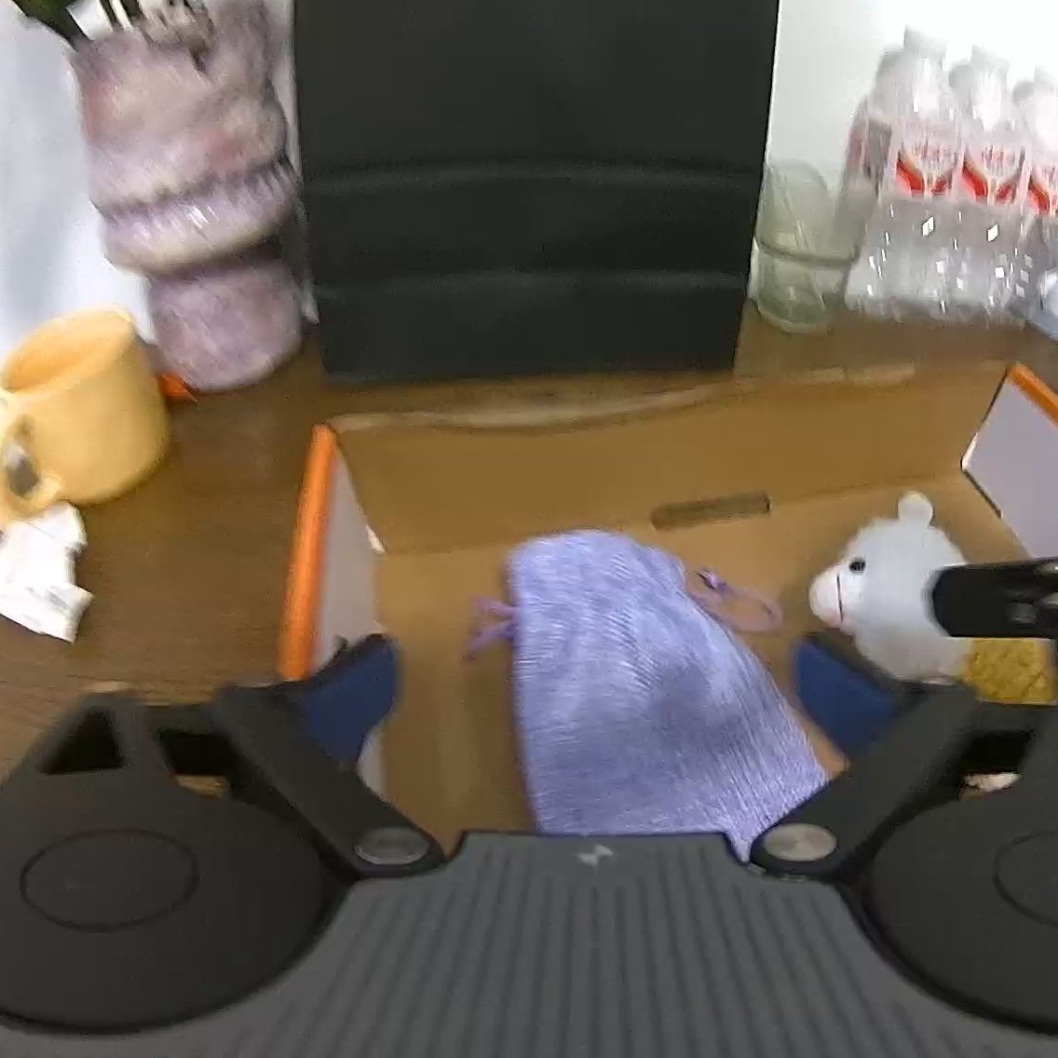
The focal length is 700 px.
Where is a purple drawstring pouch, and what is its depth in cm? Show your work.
Location: (649, 696)
Endpoints: (514, 709), (775, 684)
Apparent size = √((775 - 514)² + (709 - 684)²) = 262 px
True size ≈ 9.0 cm
Depth = focal length · true size / apparent size = 700 · 9.0 / 262 = 24.0 cm
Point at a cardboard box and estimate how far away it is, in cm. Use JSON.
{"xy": [639, 461], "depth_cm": 29.6}
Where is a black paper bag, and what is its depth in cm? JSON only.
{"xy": [535, 126], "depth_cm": 33.0}
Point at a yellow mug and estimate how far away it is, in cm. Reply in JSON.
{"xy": [74, 411], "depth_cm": 28.6}
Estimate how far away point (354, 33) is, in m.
0.286
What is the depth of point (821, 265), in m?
0.456
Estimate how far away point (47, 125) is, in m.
0.354
